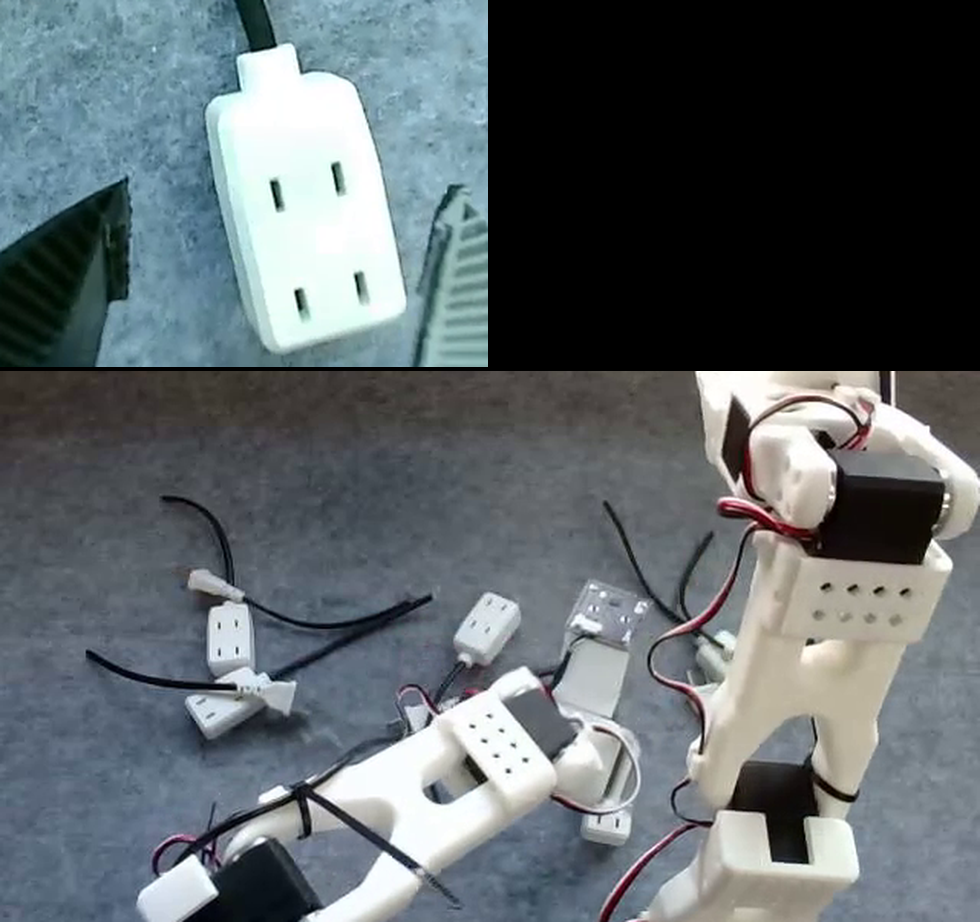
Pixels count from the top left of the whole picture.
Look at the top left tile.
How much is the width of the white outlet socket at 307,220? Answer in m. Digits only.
0.033
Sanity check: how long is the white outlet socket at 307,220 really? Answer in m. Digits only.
0.059
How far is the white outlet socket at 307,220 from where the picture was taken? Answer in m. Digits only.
0.144
